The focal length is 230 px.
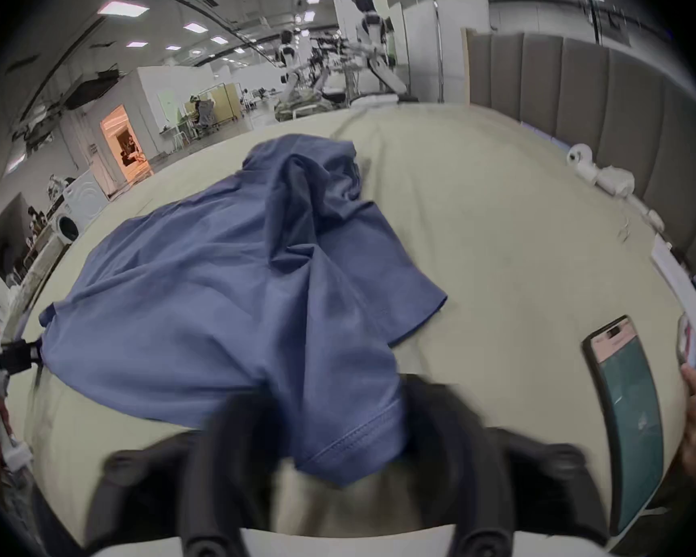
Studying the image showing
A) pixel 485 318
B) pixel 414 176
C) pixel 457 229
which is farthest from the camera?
pixel 414 176

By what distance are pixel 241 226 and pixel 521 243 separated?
31.4 centimetres

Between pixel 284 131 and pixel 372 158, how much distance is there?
42.1cm

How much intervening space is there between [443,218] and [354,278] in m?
0.106

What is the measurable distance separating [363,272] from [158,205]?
1.575ft

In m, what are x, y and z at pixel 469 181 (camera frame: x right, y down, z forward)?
(0.146, -0.116, 0.237)

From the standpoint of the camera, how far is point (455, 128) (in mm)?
413

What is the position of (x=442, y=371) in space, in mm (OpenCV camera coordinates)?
(51, 50, 111)

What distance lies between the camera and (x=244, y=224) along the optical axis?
0.276 meters

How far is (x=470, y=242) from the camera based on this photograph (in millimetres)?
171

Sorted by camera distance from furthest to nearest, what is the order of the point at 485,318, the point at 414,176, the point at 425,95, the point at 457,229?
the point at 425,95 → the point at 414,176 → the point at 457,229 → the point at 485,318

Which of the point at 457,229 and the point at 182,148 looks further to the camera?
the point at 182,148

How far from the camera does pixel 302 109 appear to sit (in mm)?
1078

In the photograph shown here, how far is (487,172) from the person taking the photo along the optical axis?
251 millimetres

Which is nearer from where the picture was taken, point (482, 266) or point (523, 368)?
point (523, 368)

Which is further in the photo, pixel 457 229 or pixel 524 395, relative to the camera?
pixel 457 229

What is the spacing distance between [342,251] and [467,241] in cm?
10.3

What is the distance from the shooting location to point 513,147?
0.323m

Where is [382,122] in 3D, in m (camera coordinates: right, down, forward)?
(0.086, -0.383, 0.478)

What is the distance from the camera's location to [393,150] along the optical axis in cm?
32.1

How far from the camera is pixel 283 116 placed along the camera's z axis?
1.151m

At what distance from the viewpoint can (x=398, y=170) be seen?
0.879ft

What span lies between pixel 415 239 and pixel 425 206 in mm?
53
